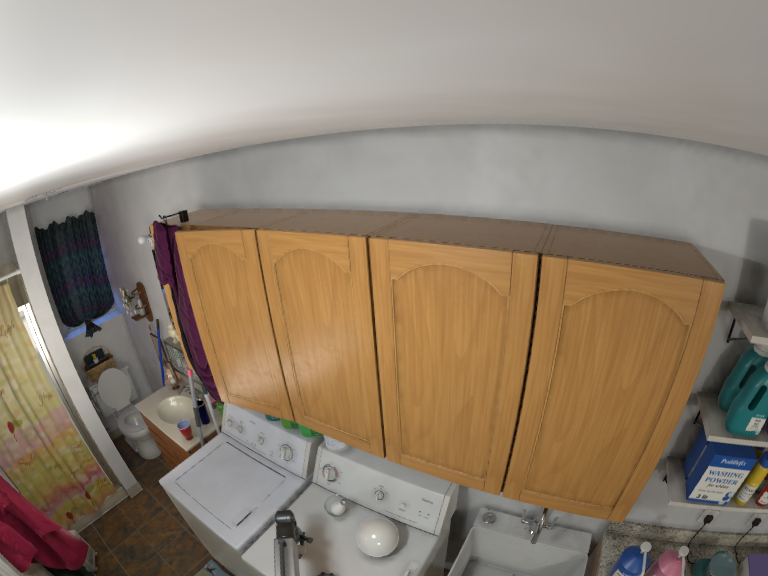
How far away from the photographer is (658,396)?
26.89 inches

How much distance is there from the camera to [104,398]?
2.71 meters

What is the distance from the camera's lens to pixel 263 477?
1.69 metres

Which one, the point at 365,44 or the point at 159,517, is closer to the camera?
the point at 365,44

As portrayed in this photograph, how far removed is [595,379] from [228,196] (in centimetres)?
162.5

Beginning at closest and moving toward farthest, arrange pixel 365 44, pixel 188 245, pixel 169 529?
1. pixel 365 44
2. pixel 188 245
3. pixel 169 529

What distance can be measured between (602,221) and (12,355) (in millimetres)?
3142

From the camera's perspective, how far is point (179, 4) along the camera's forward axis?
6.7cm

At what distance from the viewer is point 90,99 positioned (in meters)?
0.13

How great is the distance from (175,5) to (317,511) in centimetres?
183.1

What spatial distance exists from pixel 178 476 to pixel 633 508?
2220 millimetres

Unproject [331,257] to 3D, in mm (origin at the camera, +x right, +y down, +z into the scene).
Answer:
(-142, -83, 1008)

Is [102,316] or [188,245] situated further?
[102,316]

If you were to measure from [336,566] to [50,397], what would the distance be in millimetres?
2247

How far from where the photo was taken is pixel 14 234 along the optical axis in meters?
1.50

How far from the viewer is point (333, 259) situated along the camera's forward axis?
3.302 feet

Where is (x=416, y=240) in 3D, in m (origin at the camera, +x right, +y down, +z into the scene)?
(0.076, -0.112, 0.874)

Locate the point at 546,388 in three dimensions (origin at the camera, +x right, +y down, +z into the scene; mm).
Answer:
(390, 241, 822)

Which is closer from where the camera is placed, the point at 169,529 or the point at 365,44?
the point at 365,44

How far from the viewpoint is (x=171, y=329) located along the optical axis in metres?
2.27

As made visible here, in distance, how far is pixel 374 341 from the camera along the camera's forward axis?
104.5 cm

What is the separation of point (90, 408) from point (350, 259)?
100.31 inches

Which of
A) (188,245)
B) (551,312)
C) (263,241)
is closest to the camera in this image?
(551,312)
